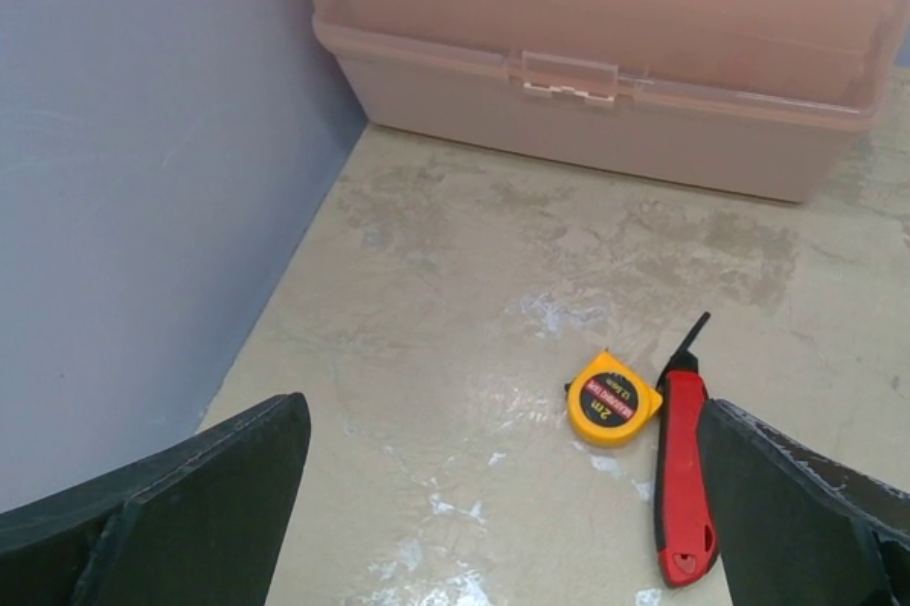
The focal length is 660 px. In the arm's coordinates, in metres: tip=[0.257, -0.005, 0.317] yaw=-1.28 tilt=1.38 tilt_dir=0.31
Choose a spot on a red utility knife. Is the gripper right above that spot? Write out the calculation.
Red utility knife: pixel (685, 523)
Spot straight below the gripper: (547, 592)
Error right in the image ~ 0.086 m
Error up in the image ~ 0.037 m
Image right, in the arm's axes = (cos(yaw), sin(yaw)) = (cos(-1.28), sin(-1.28)) = (0.287, -0.958)
Image up, in the arm's axes = (-sin(yaw), cos(yaw)) = (0.958, 0.287)
Move = error right * image right + error up * image up = 0.086 * (0.287, -0.958) + 0.037 * (0.958, 0.287) = (0.060, -0.072) m
New position = tip + move = (0.257, -0.005) + (0.060, -0.072) = (0.317, -0.077) m
Distance to move = sqrt(0.060**2 + (-0.072)**2) = 0.094 m
Lined up (within 0.02 m)? 0.094 >= 0.02, so no
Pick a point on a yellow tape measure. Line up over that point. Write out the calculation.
Yellow tape measure: pixel (613, 401)
Spot straight below the gripper: (547, 592)
Error right in the image ~ 0.046 m
Error up in the image ~ 0.118 m
Image right, in the arm's axes = (cos(yaw), sin(yaw)) = (cos(-1.28), sin(-1.28)) = (0.287, -0.958)
Image up, in the arm's axes = (-sin(yaw), cos(yaw)) = (0.958, 0.287)
Move = error right * image right + error up * image up = 0.046 * (0.287, -0.958) + 0.118 * (0.958, 0.287) = (0.126, -0.010) m
New position = tip + move = (0.257, -0.005) + (0.126, -0.010) = (0.383, -0.015) m
Distance to move = sqrt(0.126**2 + (-0.010)**2) = 0.126 m
Lined up before moving (within 0.02 m)? 0.126 >= 0.02, so no
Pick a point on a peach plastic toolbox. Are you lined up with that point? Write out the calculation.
Peach plastic toolbox: pixel (662, 55)
Spot straight below the gripper: (547, 592)
Error right in the image ~ 0.084 m
Error up in the image ~ 0.317 m
Image right, in the arm's axes = (cos(yaw), sin(yaw)) = (cos(-1.28), sin(-1.28)) = (0.287, -0.958)
Image up, in the arm's axes = (-sin(yaw), cos(yaw)) = (0.958, 0.287)
Move = error right * image right + error up * image up = 0.084 * (0.287, -0.958) + 0.317 * (0.958, 0.287) = (0.328, 0.011) m
New position = tip + move = (0.257, -0.005) + (0.328, 0.011) = (0.585, 0.006) m
Distance to move = sqrt(0.328**2 + 0.011**2) = 0.328 m
Lined up (within 0.02 m)? 0.328 >= 0.02, so no
